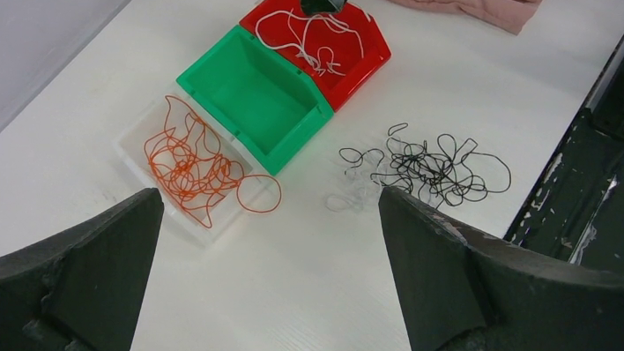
the green plastic bin at (254, 91) est. width: 4.7 inches
the green plastic bin at (254, 91) length: 7.2 inches
the red plastic bin at (360, 62) distance from viewpoint: 20.4 inches
